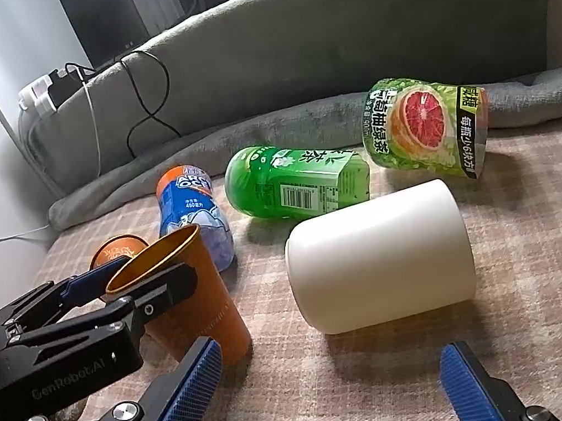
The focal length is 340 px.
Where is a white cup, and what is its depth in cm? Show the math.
Pixel: (388, 257)
Opposite edges: (291, 285), (467, 235)
Span in the image = sqrt((467 - 291)^2 + (285 - 235)^2) = 183 px
Physical span: about 9.2 cm
Distance = focal length * physical span / span in the image = 340 * 9.2 / 183 = 17.1 cm
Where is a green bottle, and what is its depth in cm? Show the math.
Pixel: (269, 182)
Opposite edges: (225, 180), (368, 187)
Span in the image = sqrt((368 - 225)^2 + (187 - 180)^2) = 143 px
Physical span: about 12.1 cm
Distance = focal length * physical span / span in the image = 340 * 12.1 / 143 = 28.8 cm
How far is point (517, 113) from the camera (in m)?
0.280
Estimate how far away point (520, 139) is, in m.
0.289
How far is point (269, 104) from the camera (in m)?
0.382
